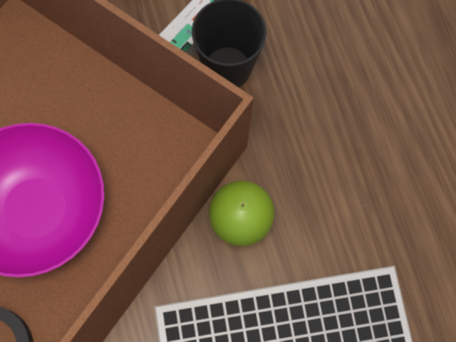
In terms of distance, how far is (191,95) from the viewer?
0.898 metres

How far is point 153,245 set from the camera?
0.800m

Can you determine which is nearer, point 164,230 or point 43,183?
point 164,230

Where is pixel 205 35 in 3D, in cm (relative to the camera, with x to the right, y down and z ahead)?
(-2.9, -17.5, 94.2)

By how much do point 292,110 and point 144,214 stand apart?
240mm

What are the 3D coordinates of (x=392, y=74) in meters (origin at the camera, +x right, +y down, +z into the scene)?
(0.224, -0.131, 0.993)

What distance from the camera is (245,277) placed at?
91.0 cm

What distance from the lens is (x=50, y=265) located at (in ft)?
2.862

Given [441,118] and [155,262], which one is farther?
[441,118]

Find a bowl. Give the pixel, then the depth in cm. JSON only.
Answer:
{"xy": [45, 198], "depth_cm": 92.8}

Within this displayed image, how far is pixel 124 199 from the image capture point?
933mm

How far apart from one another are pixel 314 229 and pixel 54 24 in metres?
0.450

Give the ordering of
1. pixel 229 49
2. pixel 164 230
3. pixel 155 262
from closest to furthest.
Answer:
pixel 164 230
pixel 155 262
pixel 229 49

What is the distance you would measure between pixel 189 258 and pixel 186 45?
0.911 feet

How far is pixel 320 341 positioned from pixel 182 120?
333 mm

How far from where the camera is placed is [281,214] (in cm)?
93.4

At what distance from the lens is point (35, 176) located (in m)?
0.935

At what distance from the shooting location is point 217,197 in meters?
0.877
